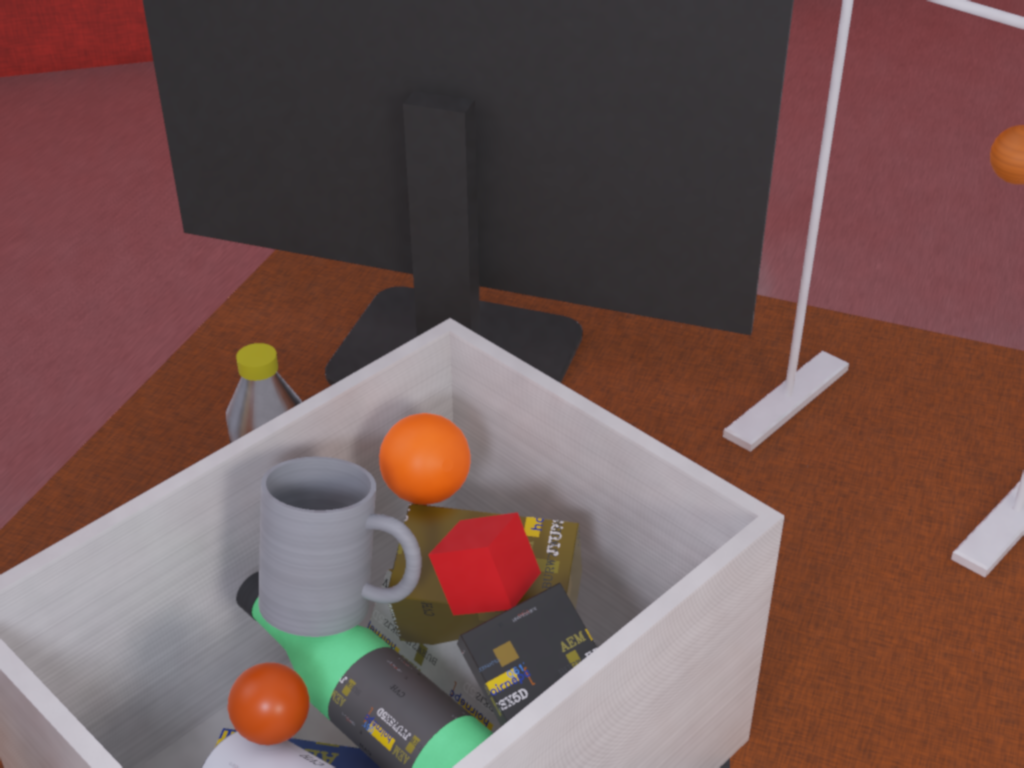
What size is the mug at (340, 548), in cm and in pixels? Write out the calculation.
Actual size ≈ 11.1 cm
Edges: (340, 459), (340, 632)
Size in pixels = 632 − 459 = 173 px
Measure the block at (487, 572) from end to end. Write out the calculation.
Actual size ≈ 6.5 cm
Edges: (467, 519), (502, 610)
Size in pixels = √((502 − 467)² + (610 − 519)²) = 97 px
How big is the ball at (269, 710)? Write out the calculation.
Actual size ≈ 4.6 cm
Edges: (269, 662), (269, 744)
Size in pixels = 744 − 662 = 82 px
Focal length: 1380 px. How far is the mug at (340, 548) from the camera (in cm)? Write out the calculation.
Depth = focal length × actual size ÷ size in pixels = 1380 × 11.1 ÷ 173 = 88.5 cm
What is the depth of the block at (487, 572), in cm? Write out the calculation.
Depth = focal length × actual size ÷ size in pixels = 1380 × 6.5 ÷ 97 = 92.5 cm
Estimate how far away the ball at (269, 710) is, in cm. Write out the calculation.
Depth = focal length × actual size ÷ size in pixels = 1380 × 4.6 ÷ 82 = 77.4 cm
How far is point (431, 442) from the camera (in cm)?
92.9
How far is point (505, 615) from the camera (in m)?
0.843
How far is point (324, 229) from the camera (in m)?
1.300
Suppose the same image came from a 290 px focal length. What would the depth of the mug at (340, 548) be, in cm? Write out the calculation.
Depth = focal length × actual size ÷ size in pixels = 290 × 11.1 ÷ 173 = 18.6 cm
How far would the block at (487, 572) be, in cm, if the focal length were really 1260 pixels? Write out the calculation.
Depth = focal length × actual size ÷ size in pixels = 1260 × 6.5 ÷ 97 = 84.4 cm
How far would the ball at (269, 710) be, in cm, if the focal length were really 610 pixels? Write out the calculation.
Depth = focal length × actual size ÷ size in pixels = 610 × 4.6 ÷ 82 = 34.2 cm
